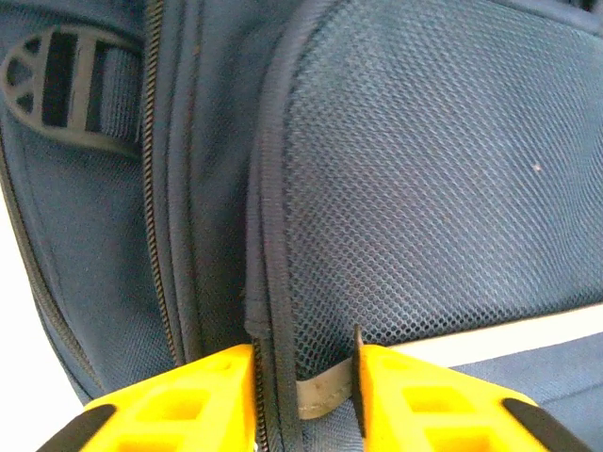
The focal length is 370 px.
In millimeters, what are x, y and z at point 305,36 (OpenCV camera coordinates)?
(1, -46, 90)

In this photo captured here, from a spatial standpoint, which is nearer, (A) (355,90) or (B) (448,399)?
(B) (448,399)

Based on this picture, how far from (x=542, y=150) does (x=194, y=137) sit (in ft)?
0.356

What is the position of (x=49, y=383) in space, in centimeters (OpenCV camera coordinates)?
(-9.3, 5.9, 13.5)

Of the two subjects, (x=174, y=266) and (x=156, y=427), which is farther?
(x=174, y=266)

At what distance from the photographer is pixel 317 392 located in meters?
0.089

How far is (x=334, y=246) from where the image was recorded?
3.93 inches

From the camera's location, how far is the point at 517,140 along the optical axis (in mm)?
115

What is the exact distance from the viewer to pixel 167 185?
0.331 feet

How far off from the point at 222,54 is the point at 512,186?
0.094 metres

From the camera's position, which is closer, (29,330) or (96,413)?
(96,413)

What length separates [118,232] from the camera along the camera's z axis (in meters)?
0.120

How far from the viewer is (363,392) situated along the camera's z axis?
8.0cm

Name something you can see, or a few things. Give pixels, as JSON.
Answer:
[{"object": "grey buckle", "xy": [61, 80]}]

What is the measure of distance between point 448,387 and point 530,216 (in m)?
0.074

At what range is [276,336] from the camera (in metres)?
0.085

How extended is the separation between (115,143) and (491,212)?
117 millimetres

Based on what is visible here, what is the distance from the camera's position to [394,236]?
0.105m
